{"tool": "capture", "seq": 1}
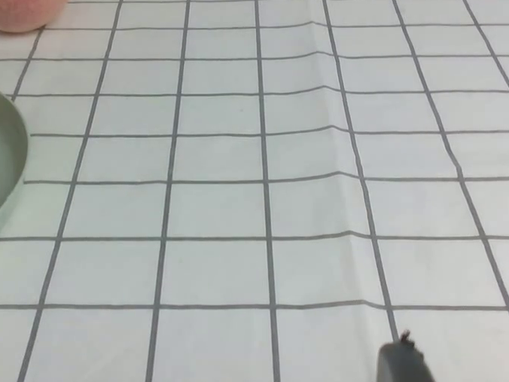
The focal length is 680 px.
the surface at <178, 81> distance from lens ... 41.5 centimetres
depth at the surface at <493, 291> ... 28.8 centimetres
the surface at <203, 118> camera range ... 38.4 centimetres
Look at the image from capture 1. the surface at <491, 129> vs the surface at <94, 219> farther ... the surface at <491, 129>
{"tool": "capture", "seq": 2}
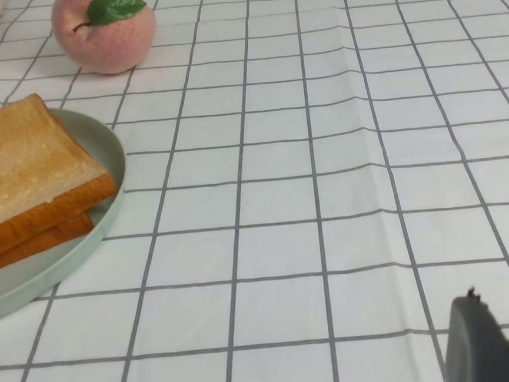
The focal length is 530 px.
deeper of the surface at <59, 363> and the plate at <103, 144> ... the plate at <103, 144>
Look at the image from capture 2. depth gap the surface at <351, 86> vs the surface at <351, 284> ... 14.4 centimetres
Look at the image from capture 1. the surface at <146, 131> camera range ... 37.3 centimetres
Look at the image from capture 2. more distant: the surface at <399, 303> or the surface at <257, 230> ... the surface at <257, 230>
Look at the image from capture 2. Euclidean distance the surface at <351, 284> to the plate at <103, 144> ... 20.4 centimetres
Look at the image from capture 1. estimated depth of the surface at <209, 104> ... 39.5 centimetres
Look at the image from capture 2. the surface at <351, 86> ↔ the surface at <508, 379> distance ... 35.6 centimetres
